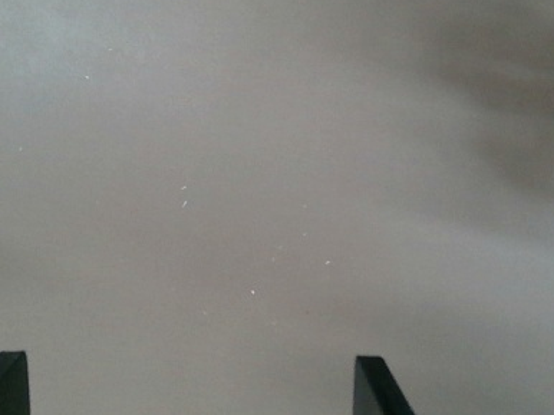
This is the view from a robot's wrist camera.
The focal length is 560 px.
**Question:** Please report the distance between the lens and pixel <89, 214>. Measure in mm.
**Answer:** 533

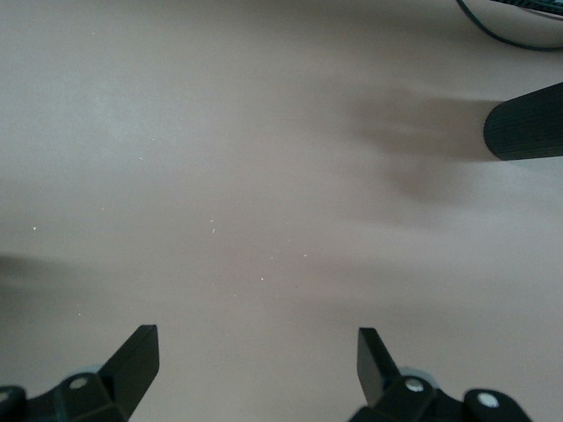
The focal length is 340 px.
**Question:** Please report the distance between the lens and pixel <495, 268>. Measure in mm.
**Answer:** 569

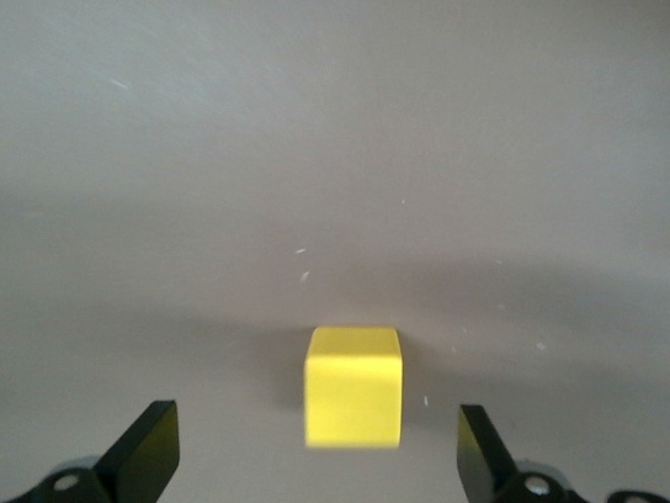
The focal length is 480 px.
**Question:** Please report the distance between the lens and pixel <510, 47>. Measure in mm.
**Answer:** 252

